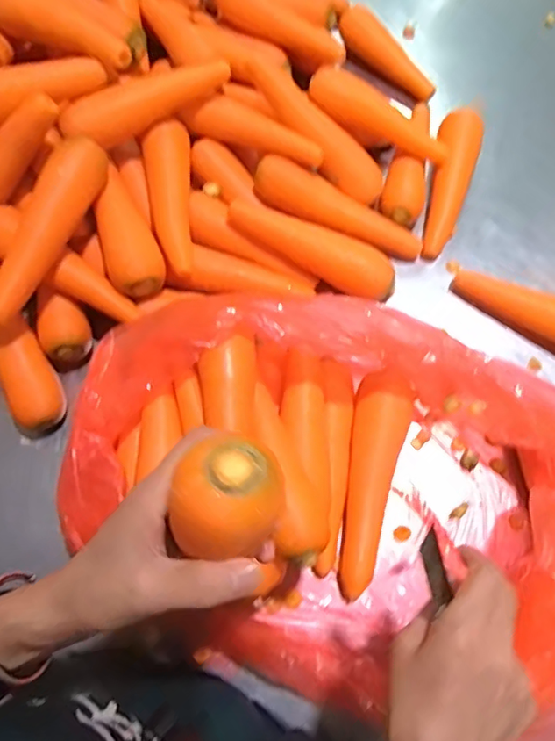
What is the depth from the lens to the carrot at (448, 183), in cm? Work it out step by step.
Edges: (461, 107), (440, 254)
Real size parallel to the image plane ≈ 18.1 cm
Apparent size = √((461 − 440)² + (254 − 107)²) = 148 px
Focal length ≈ 540 px
Distance = focal length × real size / apparent size = 540 × 18.1 / 148 = 66.0 cm
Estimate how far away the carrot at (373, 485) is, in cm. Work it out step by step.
Edges: (384, 369), (356, 599)
Real size parallel to the image plane ≈ 22.6 cm
Apparent size = √((384 − 356)² + (599 − 369)²) = 232 px
Distance = focal length × real size / apparent size = 540 × 22.6 / 232 = 52.6 cm
